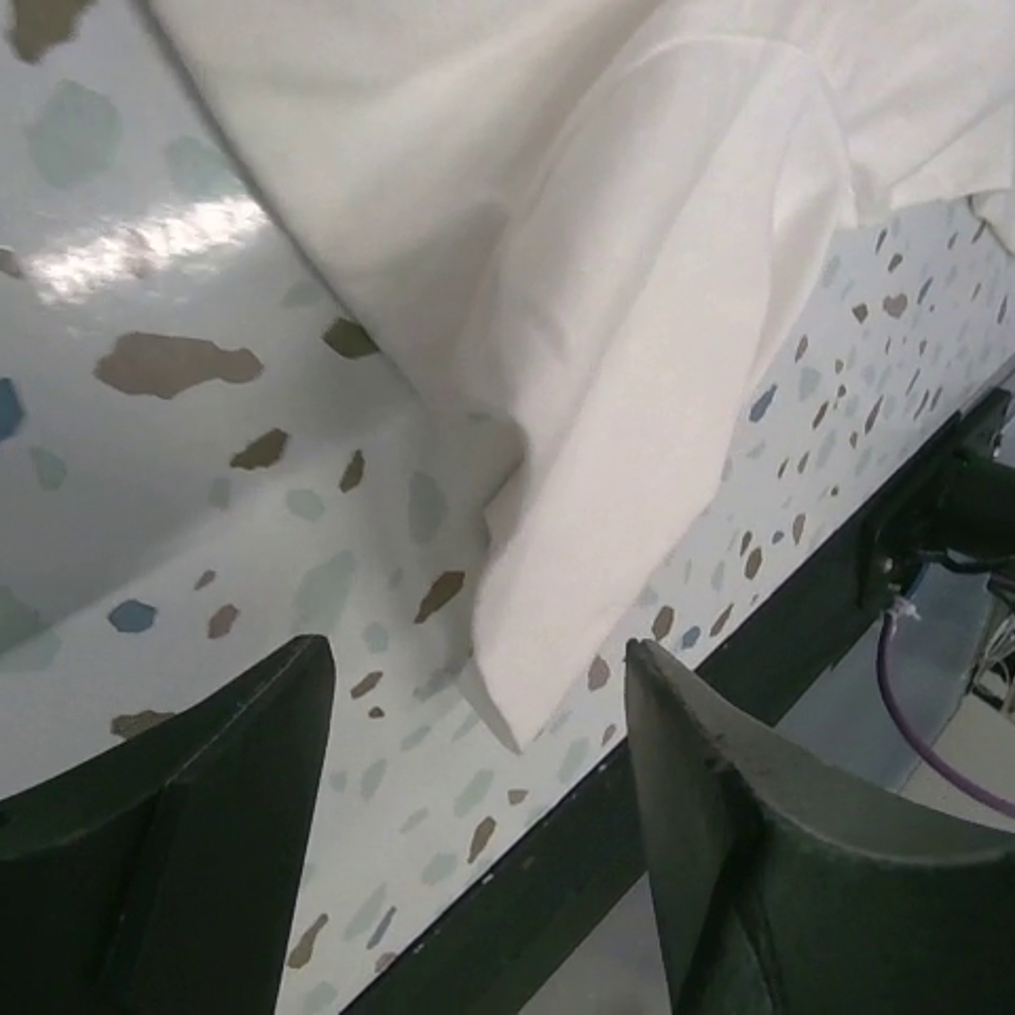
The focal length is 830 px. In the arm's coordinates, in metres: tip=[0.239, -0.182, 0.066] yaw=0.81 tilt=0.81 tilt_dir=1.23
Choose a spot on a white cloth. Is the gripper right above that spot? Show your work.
White cloth: pixel (552, 127)
Going straight down, the gripper lands at: (297, 523)
Gap right in the image ≈ 0.079 m
Gap up in the image ≈ 0.077 m
Image right, in the arm's axes = (cos(yaw), sin(yaw)) = (cos(0.81), sin(0.81)) = (0.689, 0.724)
Image up, in the arm's axes = (-sin(yaw), cos(yaw)) = (-0.724, 0.689)
Move = gap right × image right + gap up × image up = 0.079 × (0.689, 0.724) + 0.077 × (-0.724, 0.689) = (-0.001, 0.110) m
Goal = tip + move = (0.239, -0.182) + (-0.001, 0.110) = (0.238, -0.072) m
Length of the move = √((-0.001)² + 0.110²) = 0.110 m
Lined up (within 0.02 m)? 0.110 ≥ 0.02, so no
